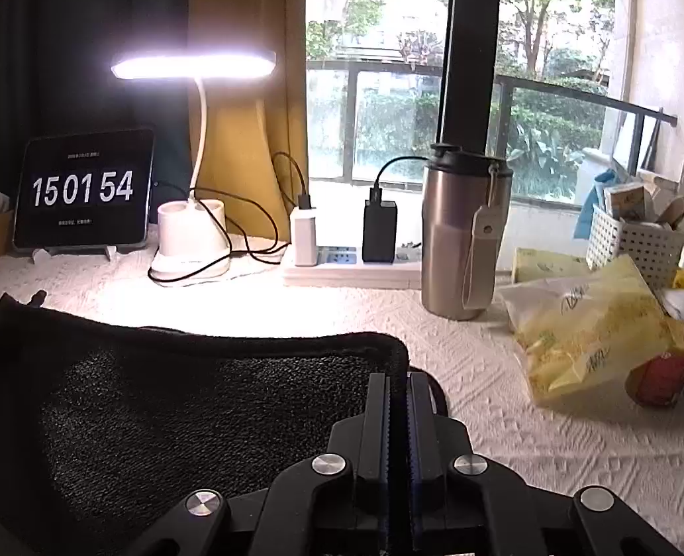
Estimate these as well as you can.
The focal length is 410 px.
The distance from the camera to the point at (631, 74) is 1.911 meters.
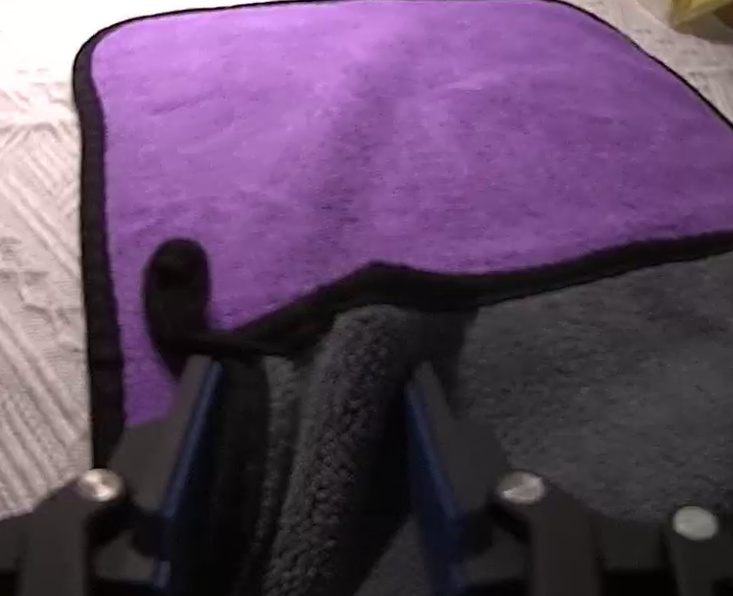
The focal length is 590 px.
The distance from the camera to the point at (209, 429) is 0.101 meters.
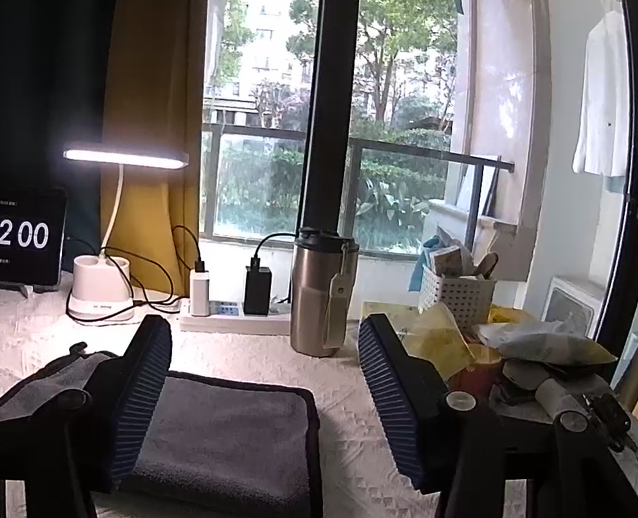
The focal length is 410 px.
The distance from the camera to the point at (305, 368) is 0.513 meters.
